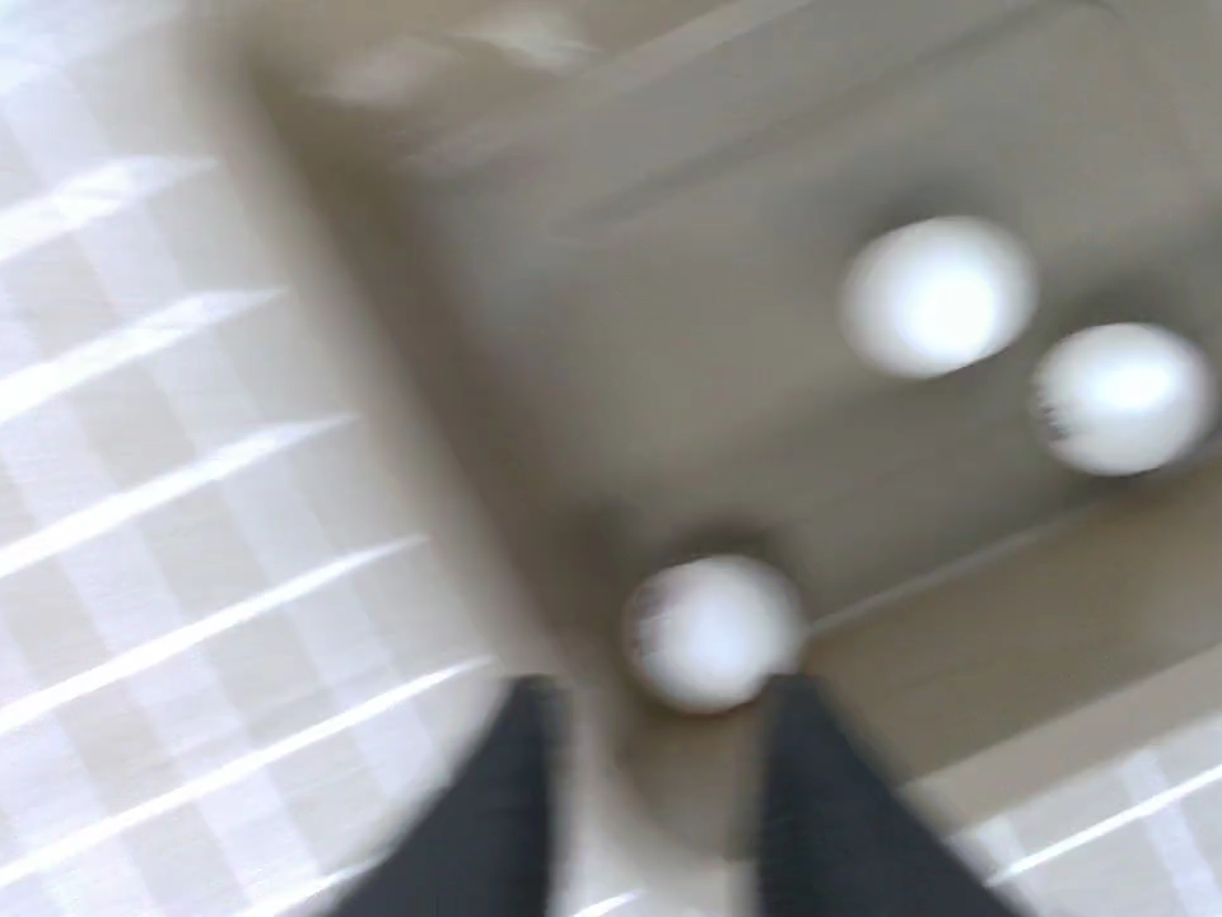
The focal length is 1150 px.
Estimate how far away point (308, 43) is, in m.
0.236
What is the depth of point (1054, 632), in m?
0.279
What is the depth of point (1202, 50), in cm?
33.1
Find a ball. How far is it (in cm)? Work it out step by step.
Position in the image: (1124, 392)
Endpoints: (1117, 325), (1133, 473)
Size in the image = sqrt((1133 - 1117)^2 + (473 - 325)^2) = 149 px
Physical size: about 4.0 cm
Distance = focal length * physical size / size in the image = 1150 * 4.0 / 149 = 30.9 cm
